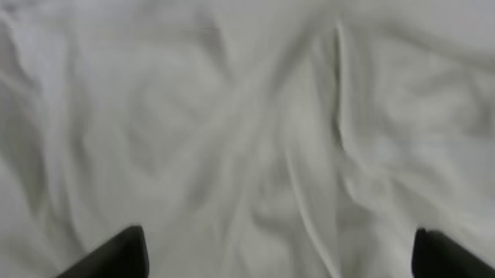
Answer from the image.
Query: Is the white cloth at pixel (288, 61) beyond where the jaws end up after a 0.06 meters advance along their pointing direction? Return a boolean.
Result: True
